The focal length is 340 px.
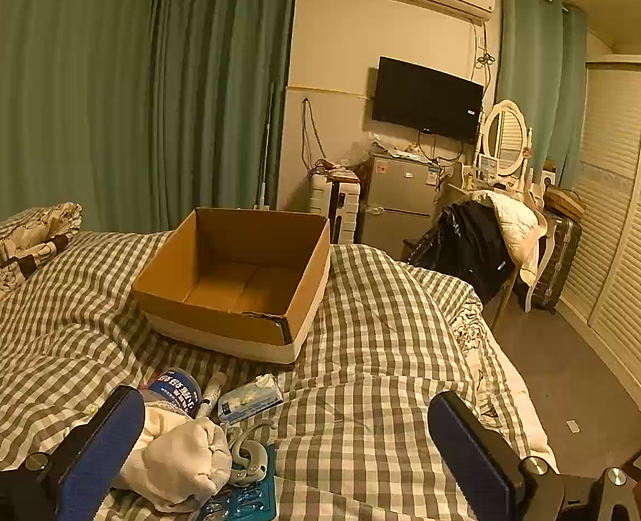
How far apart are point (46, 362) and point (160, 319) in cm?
16.5

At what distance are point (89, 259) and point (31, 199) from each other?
95.0 centimetres

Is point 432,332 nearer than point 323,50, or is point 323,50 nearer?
point 432,332

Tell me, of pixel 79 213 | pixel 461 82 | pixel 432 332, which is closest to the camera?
pixel 432 332

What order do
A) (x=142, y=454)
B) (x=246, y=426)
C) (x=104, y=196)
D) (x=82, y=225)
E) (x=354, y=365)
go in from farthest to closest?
(x=104, y=196) > (x=82, y=225) > (x=354, y=365) > (x=246, y=426) > (x=142, y=454)

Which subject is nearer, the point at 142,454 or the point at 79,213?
the point at 142,454

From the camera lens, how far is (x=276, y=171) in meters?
2.237

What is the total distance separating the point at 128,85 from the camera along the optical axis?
5.383ft

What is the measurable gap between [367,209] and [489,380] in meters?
1.533

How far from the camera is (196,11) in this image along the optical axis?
1762 mm

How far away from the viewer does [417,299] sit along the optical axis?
0.464 metres

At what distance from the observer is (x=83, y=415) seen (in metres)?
0.246

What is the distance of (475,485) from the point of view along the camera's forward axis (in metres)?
0.069

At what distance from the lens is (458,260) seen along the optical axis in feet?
4.098

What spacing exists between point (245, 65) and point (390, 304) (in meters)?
2.143

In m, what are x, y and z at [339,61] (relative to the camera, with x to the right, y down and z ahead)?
(0.150, -1.307, 1.958)

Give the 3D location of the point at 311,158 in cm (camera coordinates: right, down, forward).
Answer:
(-5.3, -67.5, 219.6)

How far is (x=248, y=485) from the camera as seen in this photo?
220 mm

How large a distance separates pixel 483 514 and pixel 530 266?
1.295 m

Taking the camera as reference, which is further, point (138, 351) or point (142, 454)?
point (138, 351)

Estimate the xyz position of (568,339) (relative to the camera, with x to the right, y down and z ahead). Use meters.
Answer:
(1.742, 0.488, 1.854)

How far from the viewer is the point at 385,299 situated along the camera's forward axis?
0.469 meters

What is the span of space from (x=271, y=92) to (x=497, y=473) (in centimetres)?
236.3
